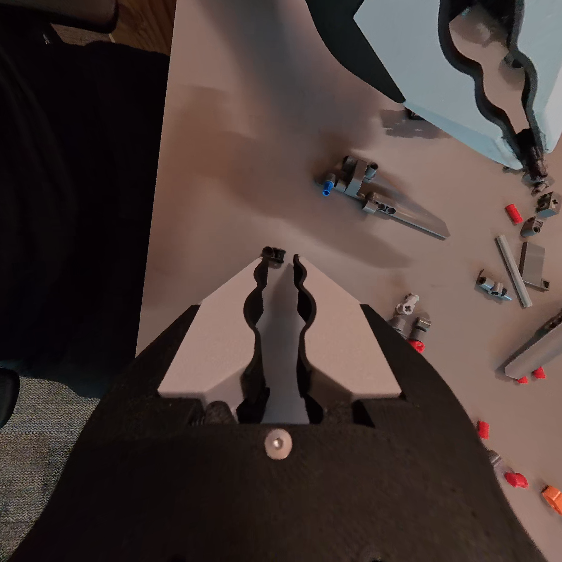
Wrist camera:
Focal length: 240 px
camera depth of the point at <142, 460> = 5 cm.
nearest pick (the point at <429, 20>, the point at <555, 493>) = The point at <429, 20>.
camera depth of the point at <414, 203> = 18 cm.
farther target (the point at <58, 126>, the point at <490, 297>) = The point at <58, 126>.
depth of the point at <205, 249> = 16 cm.
